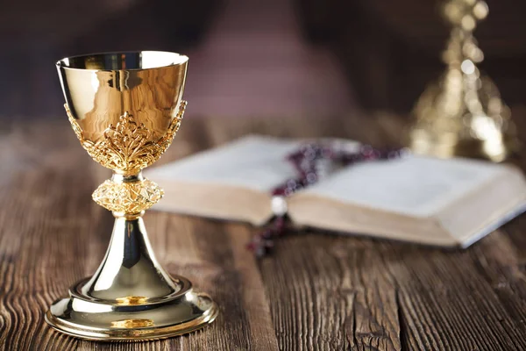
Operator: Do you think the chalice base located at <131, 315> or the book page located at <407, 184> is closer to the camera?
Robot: chalice base
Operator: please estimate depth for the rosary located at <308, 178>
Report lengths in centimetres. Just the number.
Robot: 134.0
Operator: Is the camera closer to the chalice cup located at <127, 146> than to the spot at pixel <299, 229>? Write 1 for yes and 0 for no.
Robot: 1
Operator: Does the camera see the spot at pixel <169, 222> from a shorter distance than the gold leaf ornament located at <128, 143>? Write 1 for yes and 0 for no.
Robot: 0
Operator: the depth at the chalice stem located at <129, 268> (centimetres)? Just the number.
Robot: 100.8
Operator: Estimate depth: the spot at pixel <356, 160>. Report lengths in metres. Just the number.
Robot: 1.433
